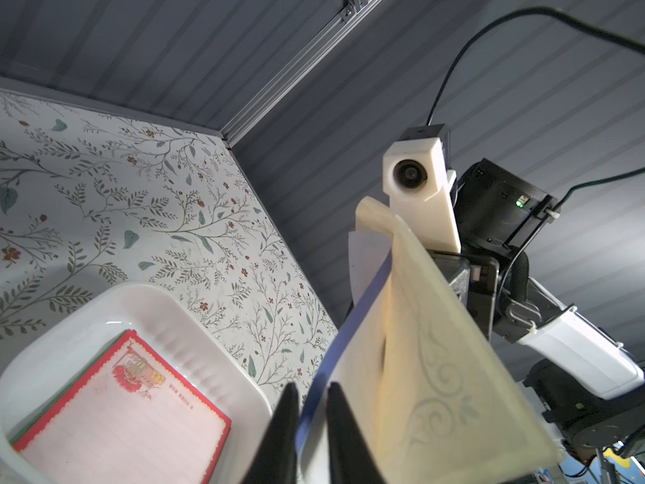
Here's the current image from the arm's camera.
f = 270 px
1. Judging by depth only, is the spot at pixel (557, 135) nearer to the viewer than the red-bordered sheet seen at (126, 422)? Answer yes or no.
no
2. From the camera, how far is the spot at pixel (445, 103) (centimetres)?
around 64.3 centimetres
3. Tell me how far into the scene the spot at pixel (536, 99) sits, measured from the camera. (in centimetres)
around 60.1 centimetres
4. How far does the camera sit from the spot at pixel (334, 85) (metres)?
around 0.691 metres
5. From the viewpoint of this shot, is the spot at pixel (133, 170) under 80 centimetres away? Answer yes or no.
yes
